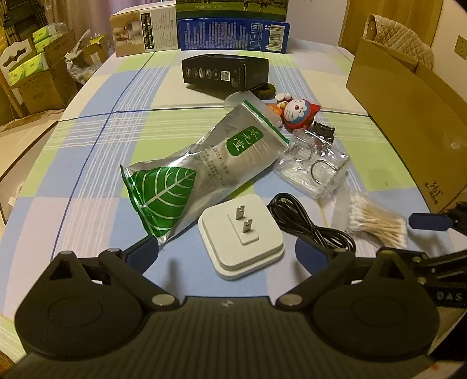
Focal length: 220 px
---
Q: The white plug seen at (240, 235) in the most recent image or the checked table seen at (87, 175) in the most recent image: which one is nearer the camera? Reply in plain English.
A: The white plug, by the look of it.
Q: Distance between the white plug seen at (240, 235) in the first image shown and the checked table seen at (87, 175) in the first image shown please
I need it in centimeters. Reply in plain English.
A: Close to 20.5 centimetres.
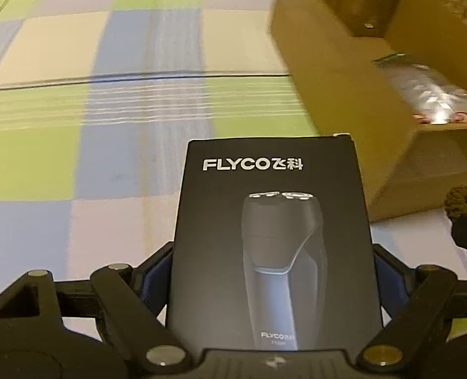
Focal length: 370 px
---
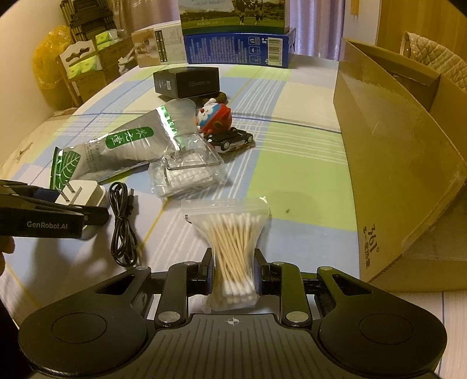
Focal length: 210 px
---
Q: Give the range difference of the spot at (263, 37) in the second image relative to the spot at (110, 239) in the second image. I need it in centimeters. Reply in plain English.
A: The spot at (263, 37) in the second image sits 20.0 centimetres further back.
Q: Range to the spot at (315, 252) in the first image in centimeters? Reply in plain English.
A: That's 10.6 centimetres.
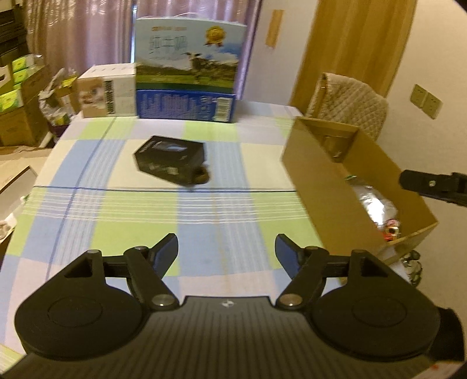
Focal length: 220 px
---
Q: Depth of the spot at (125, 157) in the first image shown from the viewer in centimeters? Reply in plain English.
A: It's about 25.0 centimetres away.
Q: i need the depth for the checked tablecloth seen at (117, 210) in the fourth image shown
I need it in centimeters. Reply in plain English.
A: It's 34.4 centimetres away.
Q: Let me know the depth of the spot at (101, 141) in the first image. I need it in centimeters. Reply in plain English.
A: Close to 26.9 centimetres.
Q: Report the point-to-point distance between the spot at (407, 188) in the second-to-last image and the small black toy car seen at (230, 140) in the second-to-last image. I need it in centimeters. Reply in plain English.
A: My estimate is 18.9 centimetres.
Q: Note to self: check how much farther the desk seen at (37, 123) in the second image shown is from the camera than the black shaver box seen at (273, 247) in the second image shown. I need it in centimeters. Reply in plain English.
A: Estimated 22.9 centimetres.
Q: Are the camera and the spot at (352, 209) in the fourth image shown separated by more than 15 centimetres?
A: Yes.
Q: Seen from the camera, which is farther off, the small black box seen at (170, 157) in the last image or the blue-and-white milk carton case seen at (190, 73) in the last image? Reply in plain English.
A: That would be the blue-and-white milk carton case.
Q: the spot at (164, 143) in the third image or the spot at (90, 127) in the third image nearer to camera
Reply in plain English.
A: Closer: the spot at (164, 143) in the third image
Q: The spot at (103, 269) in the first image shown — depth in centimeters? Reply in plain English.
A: 7.8 centimetres from the camera.
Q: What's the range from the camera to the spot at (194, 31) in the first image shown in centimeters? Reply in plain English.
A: Looks like 42.8 centimetres.
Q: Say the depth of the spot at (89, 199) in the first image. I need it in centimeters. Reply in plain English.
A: Depth: 21.0 centimetres.
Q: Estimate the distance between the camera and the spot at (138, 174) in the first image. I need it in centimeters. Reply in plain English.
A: Approximately 18.8 centimetres.
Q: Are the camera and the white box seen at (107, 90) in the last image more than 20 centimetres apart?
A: Yes.
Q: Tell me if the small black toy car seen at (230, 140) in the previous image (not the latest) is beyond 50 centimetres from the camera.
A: No.
